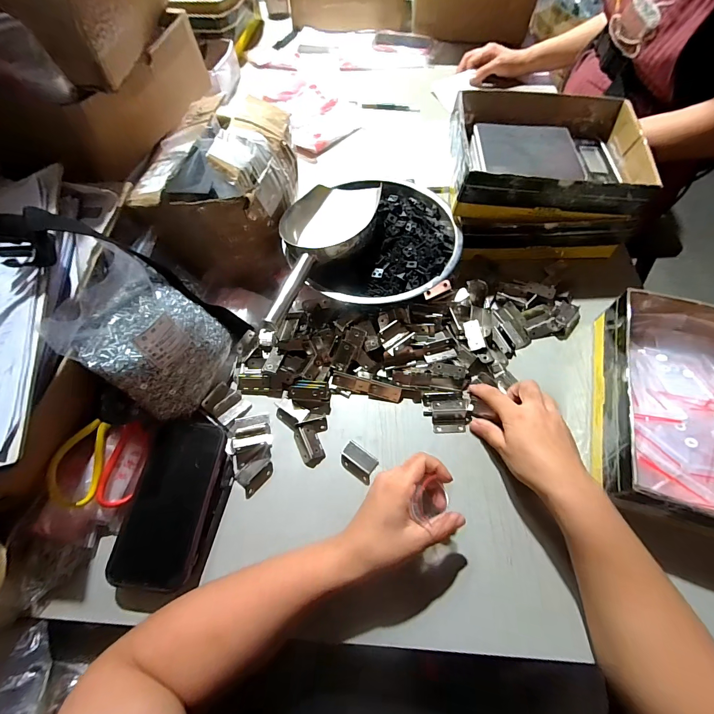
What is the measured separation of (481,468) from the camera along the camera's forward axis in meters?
0.400

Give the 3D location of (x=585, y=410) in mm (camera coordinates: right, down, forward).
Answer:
(283, 66, 427)

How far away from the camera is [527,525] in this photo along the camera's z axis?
0.369 meters

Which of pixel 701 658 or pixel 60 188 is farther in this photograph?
pixel 60 188

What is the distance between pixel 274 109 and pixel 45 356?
42.8cm

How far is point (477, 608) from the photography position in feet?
1.108

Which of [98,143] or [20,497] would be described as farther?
[98,143]

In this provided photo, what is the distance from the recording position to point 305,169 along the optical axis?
0.664 metres

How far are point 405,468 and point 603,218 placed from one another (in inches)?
17.73

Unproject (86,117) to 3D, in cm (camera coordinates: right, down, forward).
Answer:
(-31.1, -27.5, 39.6)

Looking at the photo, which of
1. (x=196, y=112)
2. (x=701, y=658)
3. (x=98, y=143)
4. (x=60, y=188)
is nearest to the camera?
(x=701, y=658)

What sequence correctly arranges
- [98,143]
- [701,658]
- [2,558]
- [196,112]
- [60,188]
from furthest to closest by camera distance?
[196,112] → [98,143] → [60,188] → [2,558] → [701,658]

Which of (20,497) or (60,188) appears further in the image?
(60,188)

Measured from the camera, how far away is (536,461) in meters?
0.339

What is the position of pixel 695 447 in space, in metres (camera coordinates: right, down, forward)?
(0.360, 0.097, 0.367)

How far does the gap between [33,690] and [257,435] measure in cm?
29.0

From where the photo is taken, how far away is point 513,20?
86.2cm

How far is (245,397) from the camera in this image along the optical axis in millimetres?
447

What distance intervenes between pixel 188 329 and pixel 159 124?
33.8 cm

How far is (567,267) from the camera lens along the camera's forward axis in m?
0.526

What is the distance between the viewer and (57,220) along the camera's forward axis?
1.092ft

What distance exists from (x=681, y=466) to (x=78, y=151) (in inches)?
30.05

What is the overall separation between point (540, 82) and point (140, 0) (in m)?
0.845
